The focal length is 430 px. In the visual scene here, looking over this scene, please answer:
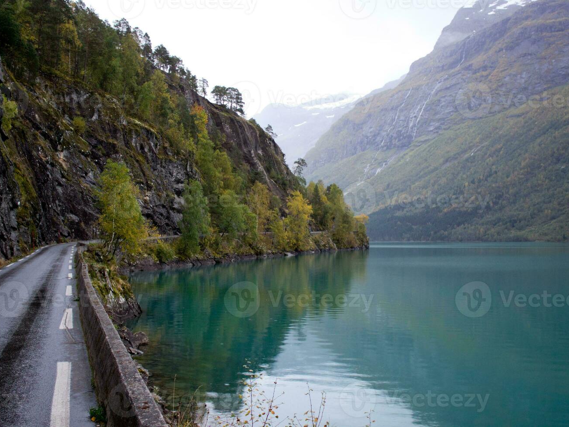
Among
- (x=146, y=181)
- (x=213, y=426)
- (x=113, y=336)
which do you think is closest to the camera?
(x=113, y=336)

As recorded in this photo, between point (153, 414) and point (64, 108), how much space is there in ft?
227

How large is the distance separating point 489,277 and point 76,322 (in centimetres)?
6535

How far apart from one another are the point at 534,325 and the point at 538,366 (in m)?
11.7

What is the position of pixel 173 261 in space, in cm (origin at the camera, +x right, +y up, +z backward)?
(-1811, -787, -6968)

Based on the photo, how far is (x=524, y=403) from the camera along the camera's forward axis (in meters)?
18.5

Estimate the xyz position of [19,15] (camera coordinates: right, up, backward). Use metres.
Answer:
(-40.82, 30.44, -64.89)

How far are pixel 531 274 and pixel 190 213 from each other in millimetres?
56420

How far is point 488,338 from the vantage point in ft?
96.7

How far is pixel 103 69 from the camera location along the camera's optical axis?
78.8 meters

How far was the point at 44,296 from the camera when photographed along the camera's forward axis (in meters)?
18.6

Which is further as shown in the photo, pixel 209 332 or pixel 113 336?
pixel 209 332

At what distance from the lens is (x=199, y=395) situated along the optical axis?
17.0 m

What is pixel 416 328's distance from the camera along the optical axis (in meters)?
32.3

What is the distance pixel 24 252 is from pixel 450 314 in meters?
38.9

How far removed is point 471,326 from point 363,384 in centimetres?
1664

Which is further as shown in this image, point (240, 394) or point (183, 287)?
point (183, 287)

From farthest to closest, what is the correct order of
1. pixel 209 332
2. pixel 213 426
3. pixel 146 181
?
pixel 146 181
pixel 209 332
pixel 213 426

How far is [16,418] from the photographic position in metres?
6.91

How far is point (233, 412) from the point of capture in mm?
15537

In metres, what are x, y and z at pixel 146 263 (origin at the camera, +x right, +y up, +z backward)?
(-20.97, -7.55, -64.35)

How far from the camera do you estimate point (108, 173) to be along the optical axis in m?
47.2
